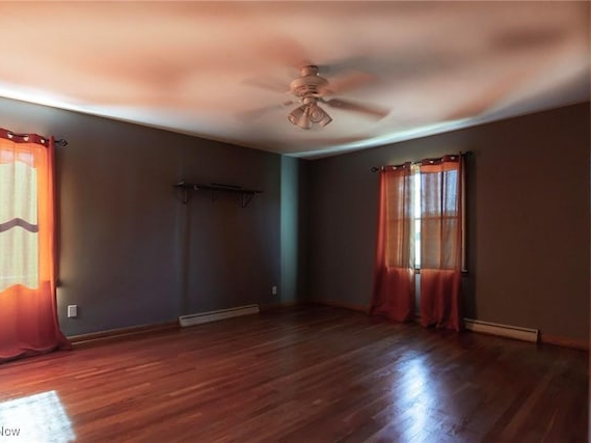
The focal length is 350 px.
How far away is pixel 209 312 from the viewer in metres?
4.67

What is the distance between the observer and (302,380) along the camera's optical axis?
9.01ft

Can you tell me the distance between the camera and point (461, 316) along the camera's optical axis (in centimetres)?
420

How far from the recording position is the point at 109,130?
3.93m

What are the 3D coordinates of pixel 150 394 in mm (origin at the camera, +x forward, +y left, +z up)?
(2478, 1025, -1223)

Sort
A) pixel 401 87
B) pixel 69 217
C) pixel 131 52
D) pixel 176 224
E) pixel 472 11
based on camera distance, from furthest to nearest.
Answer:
pixel 176 224
pixel 69 217
pixel 401 87
pixel 131 52
pixel 472 11

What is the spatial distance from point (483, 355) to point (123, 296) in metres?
3.82

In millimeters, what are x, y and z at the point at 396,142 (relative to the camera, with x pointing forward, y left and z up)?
(4948, -1413, 1106)

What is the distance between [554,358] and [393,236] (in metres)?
2.20

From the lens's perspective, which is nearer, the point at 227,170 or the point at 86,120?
the point at 86,120

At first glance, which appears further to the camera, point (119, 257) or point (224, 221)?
point (224, 221)

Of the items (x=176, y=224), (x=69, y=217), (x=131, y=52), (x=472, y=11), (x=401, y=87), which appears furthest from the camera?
(x=176, y=224)

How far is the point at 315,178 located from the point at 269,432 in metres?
4.50

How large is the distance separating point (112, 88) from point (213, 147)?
1.82 meters

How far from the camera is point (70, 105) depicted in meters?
3.53

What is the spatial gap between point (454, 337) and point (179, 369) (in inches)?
114

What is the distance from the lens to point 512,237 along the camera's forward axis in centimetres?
395

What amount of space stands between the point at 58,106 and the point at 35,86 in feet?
1.68

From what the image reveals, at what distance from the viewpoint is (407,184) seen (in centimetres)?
470

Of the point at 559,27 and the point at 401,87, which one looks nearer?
the point at 559,27

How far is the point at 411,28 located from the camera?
2181 millimetres

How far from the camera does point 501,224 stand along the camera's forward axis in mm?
4026

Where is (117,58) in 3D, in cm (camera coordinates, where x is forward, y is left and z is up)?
(255, 129, 118)
